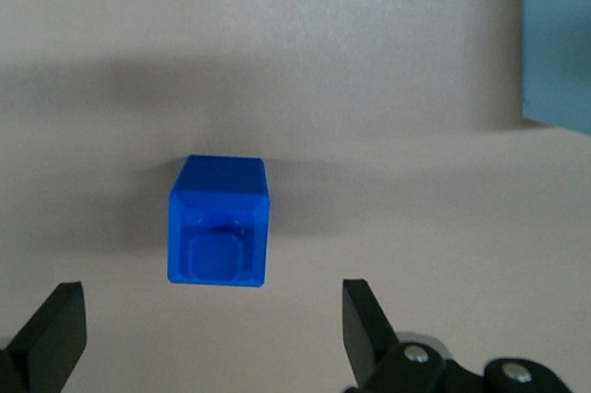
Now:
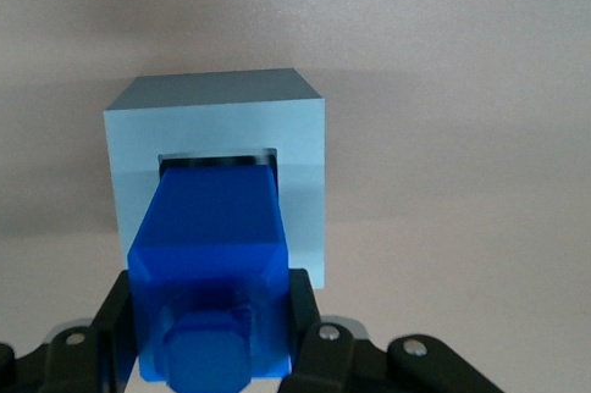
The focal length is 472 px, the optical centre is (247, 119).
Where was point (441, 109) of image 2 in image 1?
out of view
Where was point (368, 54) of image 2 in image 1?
out of view
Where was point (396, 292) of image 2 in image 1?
out of view
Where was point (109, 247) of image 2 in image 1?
[475, 146]
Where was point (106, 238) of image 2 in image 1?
[474, 136]
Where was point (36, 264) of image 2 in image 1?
[398, 167]
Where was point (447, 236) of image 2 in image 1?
out of view
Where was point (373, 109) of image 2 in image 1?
out of view
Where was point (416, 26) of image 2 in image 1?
out of view
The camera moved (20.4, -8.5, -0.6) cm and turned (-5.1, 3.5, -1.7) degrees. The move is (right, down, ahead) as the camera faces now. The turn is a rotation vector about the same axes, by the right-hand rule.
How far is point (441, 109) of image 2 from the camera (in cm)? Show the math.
Match in image 1: out of view, so can't triangulate
Estimated depth ≈ 28.1 cm
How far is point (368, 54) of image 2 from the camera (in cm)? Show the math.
Match in image 1: out of view, so can't triangulate
Estimated depth ≈ 27.0 cm
